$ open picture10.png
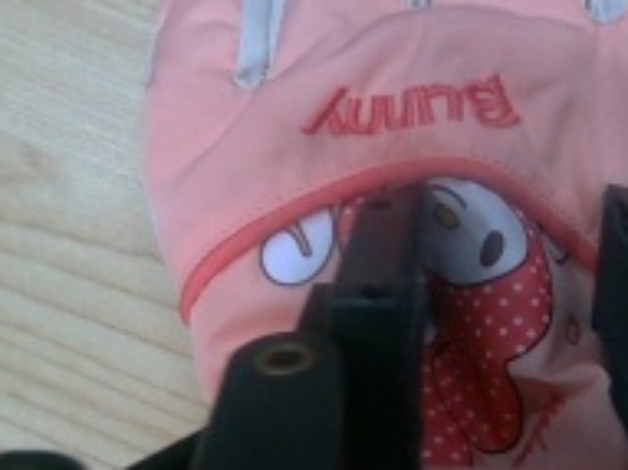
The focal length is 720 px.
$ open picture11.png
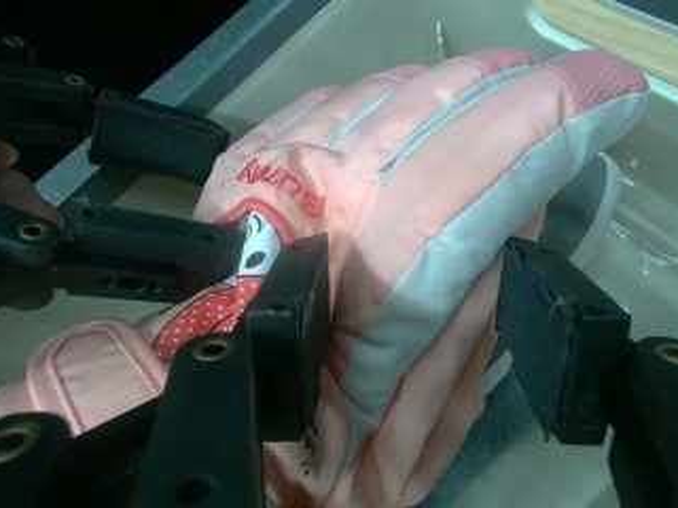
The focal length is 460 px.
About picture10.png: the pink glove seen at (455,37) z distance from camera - 9.3 cm
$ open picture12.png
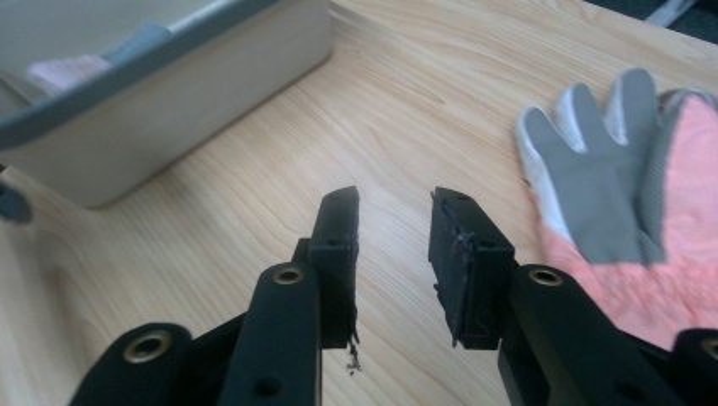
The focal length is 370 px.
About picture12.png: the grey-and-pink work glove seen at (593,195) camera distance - 19.5 cm
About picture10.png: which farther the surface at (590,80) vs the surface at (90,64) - the surface at (90,64)
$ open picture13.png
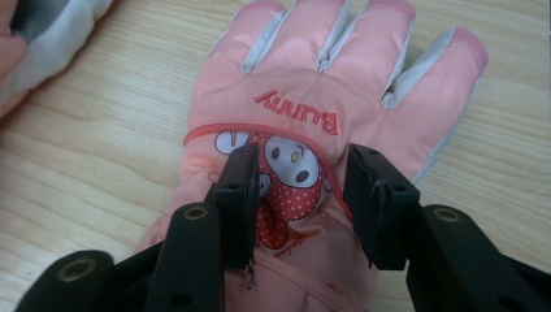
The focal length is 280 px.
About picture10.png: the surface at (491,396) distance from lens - 8.4 cm
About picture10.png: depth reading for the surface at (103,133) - 15.1 cm
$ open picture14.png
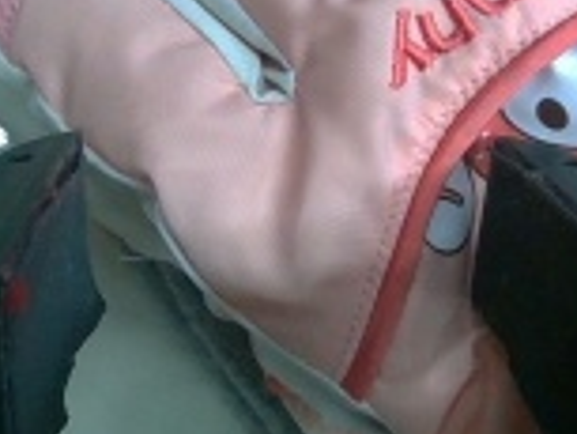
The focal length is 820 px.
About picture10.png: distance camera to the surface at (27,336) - 13.8 cm
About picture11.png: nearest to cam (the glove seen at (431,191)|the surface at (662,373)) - the surface at (662,373)
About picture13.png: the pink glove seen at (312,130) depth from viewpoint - 10.1 cm
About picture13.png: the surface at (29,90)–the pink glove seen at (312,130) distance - 13.4 cm
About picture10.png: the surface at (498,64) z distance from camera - 9.2 cm
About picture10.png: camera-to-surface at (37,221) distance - 14.5 cm
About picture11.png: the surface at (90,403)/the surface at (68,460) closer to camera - the surface at (68,460)
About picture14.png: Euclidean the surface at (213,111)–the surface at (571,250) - 3.8 cm
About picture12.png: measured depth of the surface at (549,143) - 22.9 cm
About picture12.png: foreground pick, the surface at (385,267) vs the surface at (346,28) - the surface at (385,267)
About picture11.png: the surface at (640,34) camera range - 13.3 cm
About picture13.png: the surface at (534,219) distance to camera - 13.5 cm
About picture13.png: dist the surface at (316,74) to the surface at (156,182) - 8.5 cm
